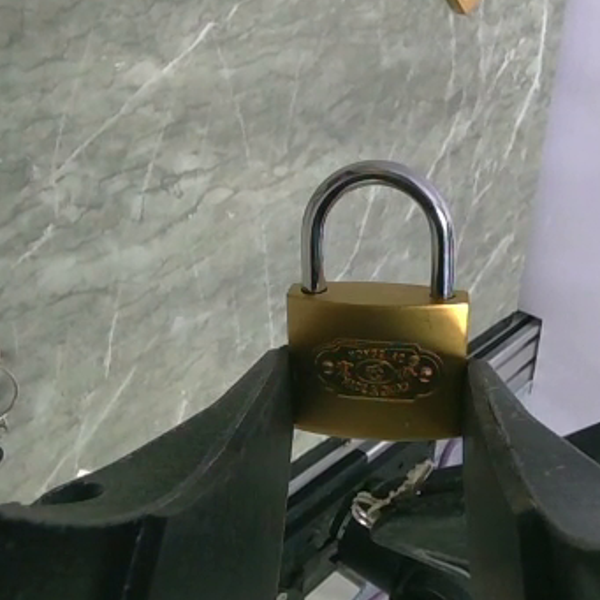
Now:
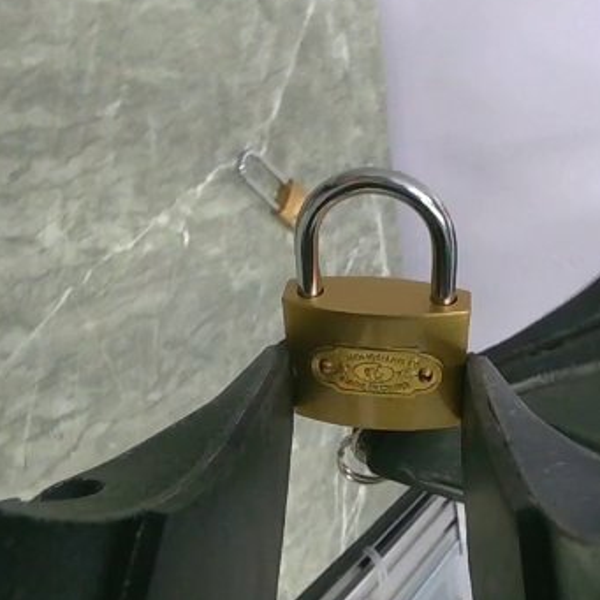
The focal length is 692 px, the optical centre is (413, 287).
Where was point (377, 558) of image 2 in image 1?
hidden
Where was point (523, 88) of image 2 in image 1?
out of view
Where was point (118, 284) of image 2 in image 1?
[264, 30]
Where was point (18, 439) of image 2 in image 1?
[137, 187]
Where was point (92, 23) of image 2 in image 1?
out of view
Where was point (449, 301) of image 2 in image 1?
moved
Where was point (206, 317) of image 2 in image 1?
[348, 93]
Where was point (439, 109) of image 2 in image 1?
out of view
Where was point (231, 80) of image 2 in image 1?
out of view
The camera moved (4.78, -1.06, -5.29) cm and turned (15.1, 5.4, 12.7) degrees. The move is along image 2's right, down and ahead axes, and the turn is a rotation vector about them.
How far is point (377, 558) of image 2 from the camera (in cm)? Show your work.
In image 1: hidden, so can't triangulate
Estimated depth ≈ 61.2 cm
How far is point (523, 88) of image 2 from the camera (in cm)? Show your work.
In image 1: out of view, so can't triangulate
Estimated depth ≈ 60.6 cm
